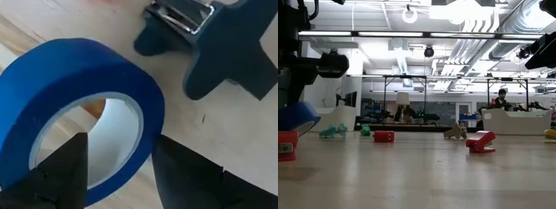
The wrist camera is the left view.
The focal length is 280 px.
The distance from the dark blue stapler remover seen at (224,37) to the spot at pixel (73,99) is 4.6cm.
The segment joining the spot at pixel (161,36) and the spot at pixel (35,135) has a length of 6.7cm.
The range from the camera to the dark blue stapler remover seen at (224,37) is 8.0cm.
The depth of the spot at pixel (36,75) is 8.1cm.
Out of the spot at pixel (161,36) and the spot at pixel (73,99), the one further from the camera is the spot at pixel (161,36).
